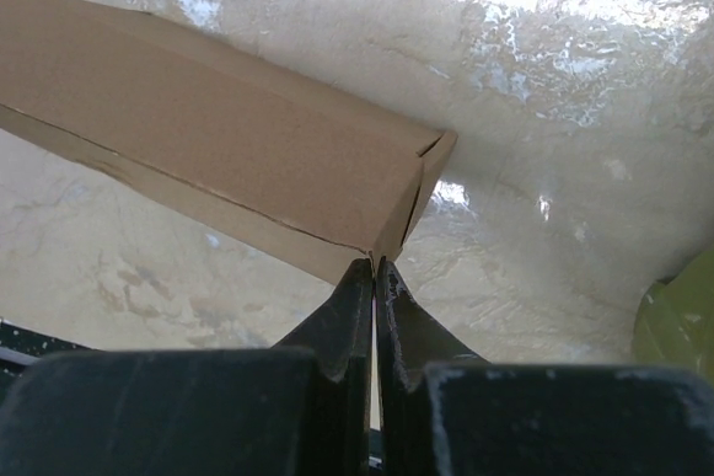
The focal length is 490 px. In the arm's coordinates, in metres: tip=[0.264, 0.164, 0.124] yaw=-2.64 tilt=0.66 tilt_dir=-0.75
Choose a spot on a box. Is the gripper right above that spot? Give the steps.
Box: pixel (288, 164)
Spot straight below the gripper: (427, 189)
Offset right in the picture ≈ -0.022 m
Offset up in the picture ≈ 0.033 m
Picture right, in the arm's axes = (cos(yaw), sin(yaw)) = (cos(-2.64), sin(-2.64)) = (-0.877, -0.481)
Picture up, in the arm's axes = (-sin(yaw), cos(yaw)) = (0.481, -0.877)
Move = offset right · picture right + offset up · picture up = -0.022 · (-0.877, -0.481) + 0.033 · (0.481, -0.877) = (0.035, -0.018) m
Target = tip + move = (0.264, 0.164) + (0.035, -0.018) = (0.299, 0.146) m
Length of the move = √(0.035² + (-0.018)²) = 0.039 m
Lined up (within 0.02 m)? 0.039 ≥ 0.02, so no
